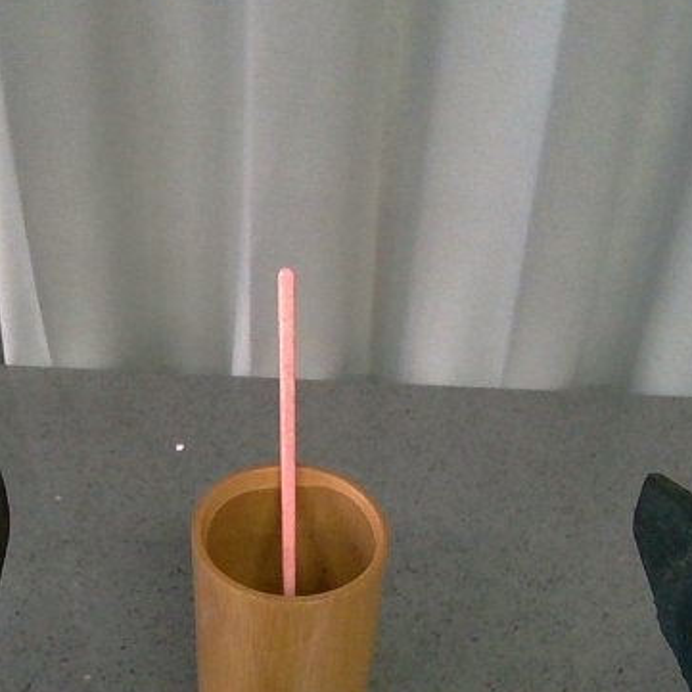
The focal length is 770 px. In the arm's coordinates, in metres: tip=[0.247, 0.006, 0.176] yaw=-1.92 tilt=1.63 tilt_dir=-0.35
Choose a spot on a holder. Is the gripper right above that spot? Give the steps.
Holder: at (286, 660)
Where the gripper would land: below the picture
Error right in the picture: about 0.003 m
Error up in the picture: about 0.128 m
Picture right, in the arm's axes = (cos(yaw), sin(yaw)) = (cos(-1.92), sin(-1.92)) = (-0.342, -0.940)
Picture up, in the arm's axes = (-sin(yaw), cos(yaw)) = (0.940, -0.342)
Move = error right * picture right + error up * picture up = 0.003 * (-0.342, -0.940) + 0.128 * (0.940, -0.342) = (0.119, -0.047) m
New position = tip + move = (0.247, 0.006) + (0.119, -0.047) = (0.366, -0.041) m
Length of the move = sqrt(0.119^2 + (-0.047)^2) = 0.128 m
Lined up (within 0.02 m)? 0.128 >= 0.02, so no
